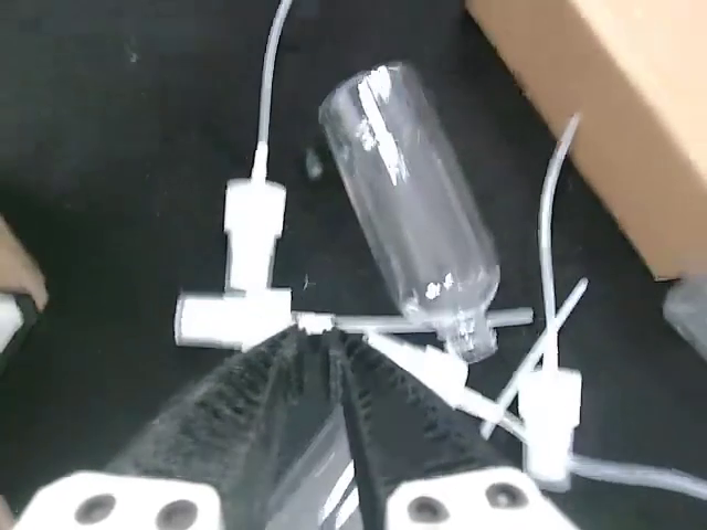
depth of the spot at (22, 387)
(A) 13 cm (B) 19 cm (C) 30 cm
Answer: (B)
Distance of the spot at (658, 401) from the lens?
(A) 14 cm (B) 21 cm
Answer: (B)
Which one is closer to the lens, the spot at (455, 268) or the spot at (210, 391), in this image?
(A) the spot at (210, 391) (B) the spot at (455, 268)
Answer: (A)
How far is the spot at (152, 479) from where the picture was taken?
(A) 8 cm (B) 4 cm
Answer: (A)
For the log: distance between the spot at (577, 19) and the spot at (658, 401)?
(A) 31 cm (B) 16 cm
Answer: (B)
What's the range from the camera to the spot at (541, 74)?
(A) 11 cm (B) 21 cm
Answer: (B)
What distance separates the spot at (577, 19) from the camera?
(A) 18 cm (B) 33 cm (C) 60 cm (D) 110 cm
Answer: (A)
